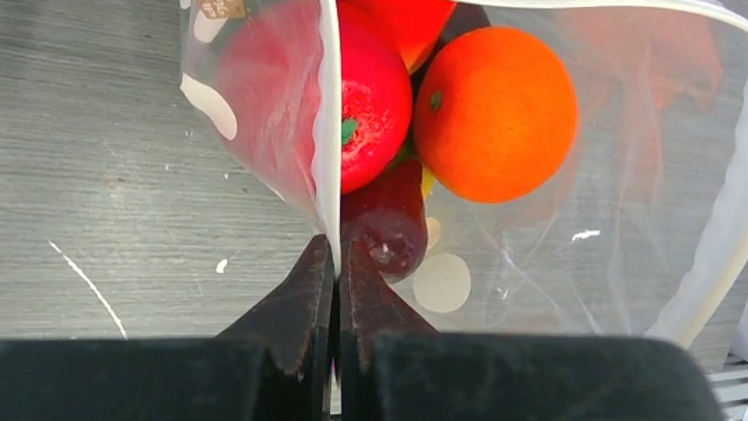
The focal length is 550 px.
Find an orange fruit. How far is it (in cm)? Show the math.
Position in the image: (497, 109)
Edges: (456, 194), (535, 37)
Span in pixels = sqrt((535 - 456)^2 + (194 - 37)^2) = 176 px
True span ≈ 7.6 cm
Distance = focal length * true span / span in pixels = 550 * 7.6 / 176 = 23.8 cm
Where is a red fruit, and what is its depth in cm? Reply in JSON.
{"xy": [376, 91], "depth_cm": 19.8}
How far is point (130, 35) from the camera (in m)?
0.285
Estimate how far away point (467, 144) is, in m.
0.228
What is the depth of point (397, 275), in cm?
23.4
